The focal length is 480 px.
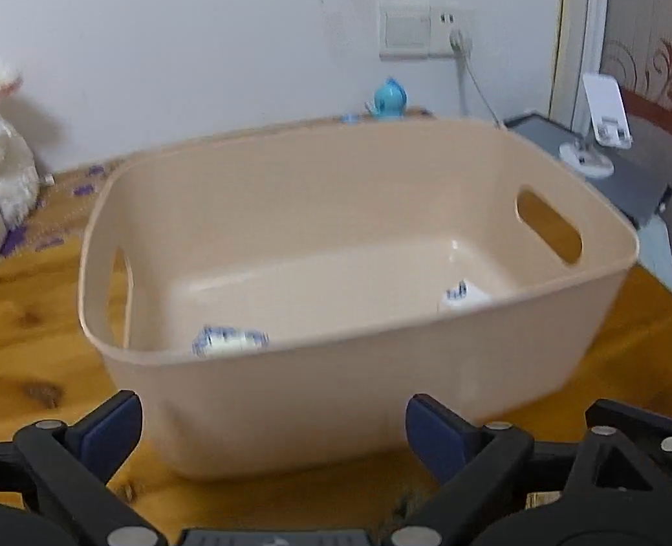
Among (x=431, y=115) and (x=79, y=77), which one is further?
(x=431, y=115)

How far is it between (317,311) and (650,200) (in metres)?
0.600

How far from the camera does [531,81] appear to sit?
0.845 meters

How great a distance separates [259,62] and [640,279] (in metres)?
0.552

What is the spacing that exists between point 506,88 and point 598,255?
0.662 meters

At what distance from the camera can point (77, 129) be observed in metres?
0.571

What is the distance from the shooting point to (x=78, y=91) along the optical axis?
542mm

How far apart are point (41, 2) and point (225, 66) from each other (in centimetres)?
27.2

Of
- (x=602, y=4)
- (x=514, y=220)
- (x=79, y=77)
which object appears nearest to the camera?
(x=514, y=220)

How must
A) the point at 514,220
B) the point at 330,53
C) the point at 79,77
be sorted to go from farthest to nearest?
the point at 330,53 > the point at 79,77 > the point at 514,220

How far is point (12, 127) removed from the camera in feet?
1.589

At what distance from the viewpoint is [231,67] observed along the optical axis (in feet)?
2.028

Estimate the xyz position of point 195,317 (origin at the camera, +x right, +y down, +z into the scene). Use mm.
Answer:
(-109, 34, 361)

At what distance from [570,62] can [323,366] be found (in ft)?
3.028

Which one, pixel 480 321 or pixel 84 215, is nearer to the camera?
pixel 480 321

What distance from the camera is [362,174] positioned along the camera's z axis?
1.244 feet

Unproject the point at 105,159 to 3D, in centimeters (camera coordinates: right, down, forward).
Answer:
(-32.2, -16.4, 61.4)

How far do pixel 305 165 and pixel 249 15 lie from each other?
1.181ft

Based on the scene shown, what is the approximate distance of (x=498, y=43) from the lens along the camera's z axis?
76.6 centimetres

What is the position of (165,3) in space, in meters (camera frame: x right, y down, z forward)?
(-0.210, -0.352, 0.527)

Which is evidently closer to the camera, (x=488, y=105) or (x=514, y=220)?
(x=514, y=220)

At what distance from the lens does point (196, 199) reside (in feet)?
1.132

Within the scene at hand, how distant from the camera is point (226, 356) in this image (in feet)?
0.580
